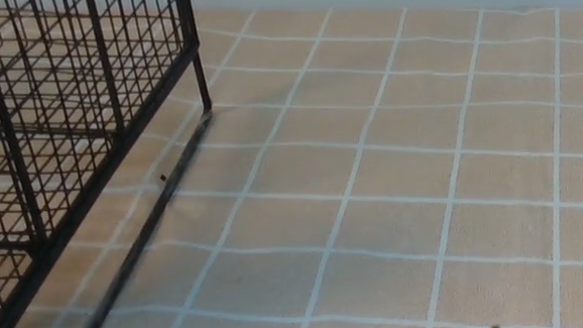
Prompt: Can you tell if pixel column 350, row 114 is more than 80 cm away from the camera?
1) Yes 2) No
Response: 2)

Prompt: Tell me whether pixel column 494, row 134 is closer to the camera than pixel column 447, row 9.
1) No 2) Yes
Response: 2)

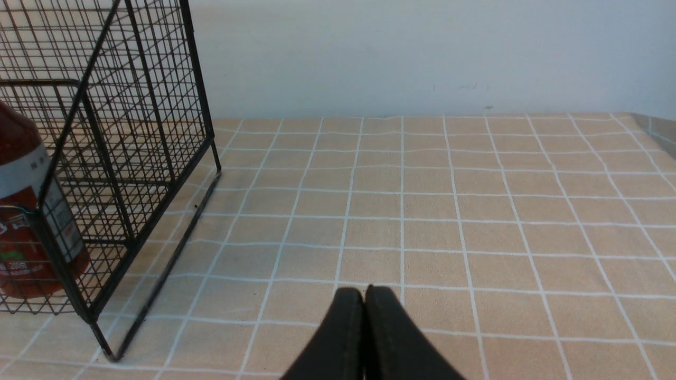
Prompt: Can you tell if pixel column 348, row 33 is more than 20 cm away from the camera?
1) Yes 2) No
Response: 1)

Prompt: Tell me whether pixel column 46, row 226 is closer to the camera than pixel column 583, row 107.
1) No 2) Yes
Response: 2)

